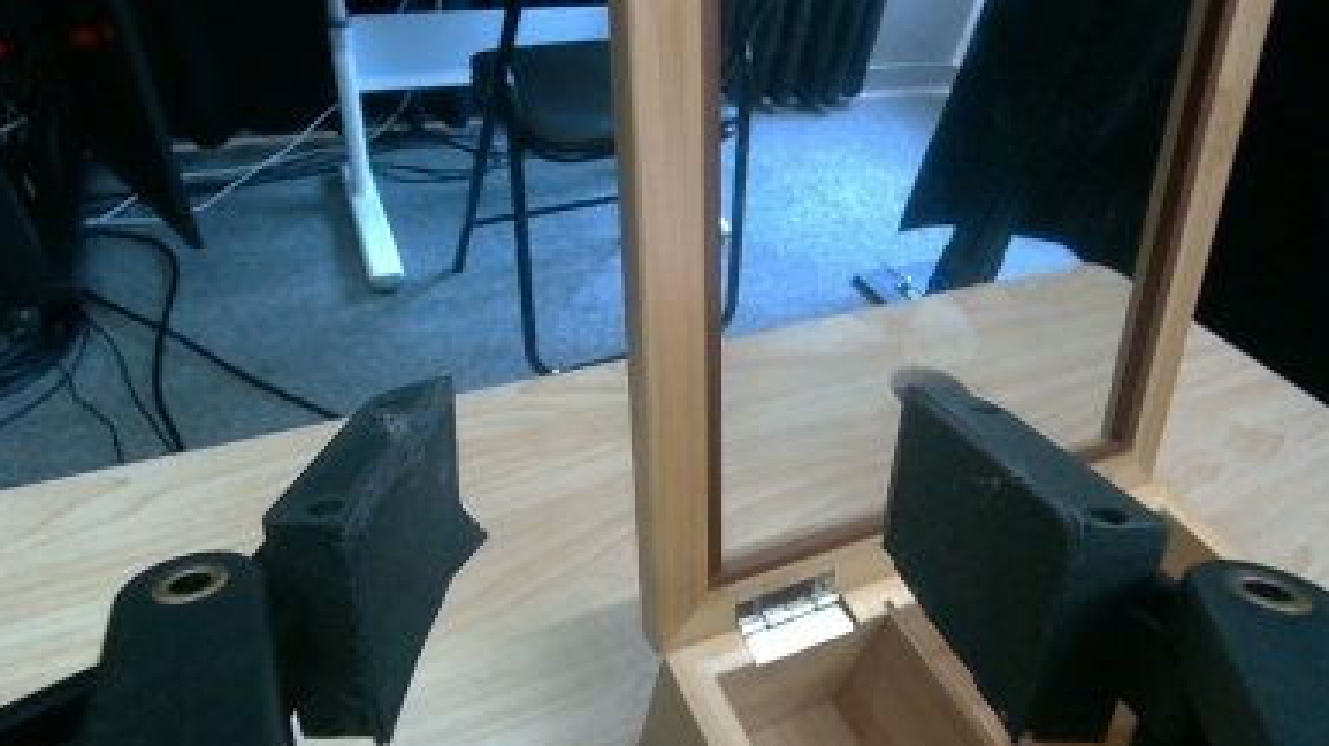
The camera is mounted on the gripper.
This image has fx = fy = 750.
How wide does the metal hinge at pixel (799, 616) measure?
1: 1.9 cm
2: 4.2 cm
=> 1
